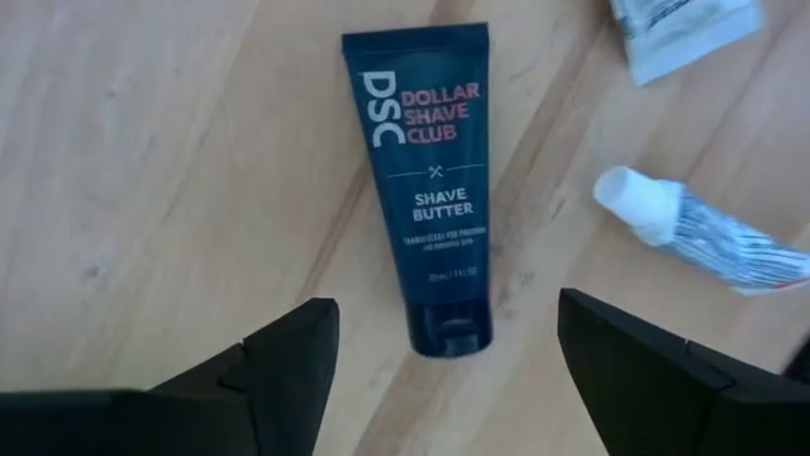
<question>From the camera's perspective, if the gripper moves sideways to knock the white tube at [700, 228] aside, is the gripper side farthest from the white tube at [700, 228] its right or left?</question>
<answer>left</answer>
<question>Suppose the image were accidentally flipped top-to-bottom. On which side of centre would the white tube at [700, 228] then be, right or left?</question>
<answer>right</answer>
